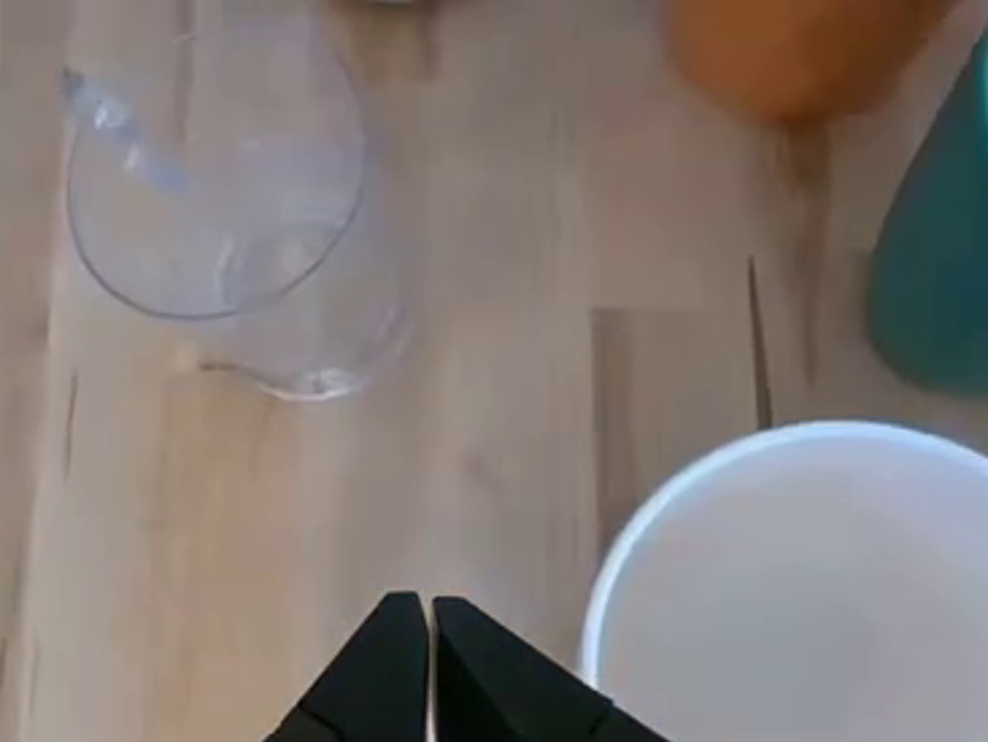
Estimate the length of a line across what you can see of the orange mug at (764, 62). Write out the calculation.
Real size ≈ 5.9 cm
Edges: (676, 62), (908, 62)
Apparent size = 908 - 676 = 232 px
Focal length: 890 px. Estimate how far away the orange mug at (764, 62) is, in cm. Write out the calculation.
Depth = focal length × real size / apparent size = 890 × 5.9 / 232 = 22.6 cm
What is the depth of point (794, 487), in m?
0.15
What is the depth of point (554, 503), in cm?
25.3
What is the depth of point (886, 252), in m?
0.21
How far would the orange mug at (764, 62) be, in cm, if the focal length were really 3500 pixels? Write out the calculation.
Depth = focal length × real size / apparent size = 3500 × 5.9 / 232 = 89.0 cm
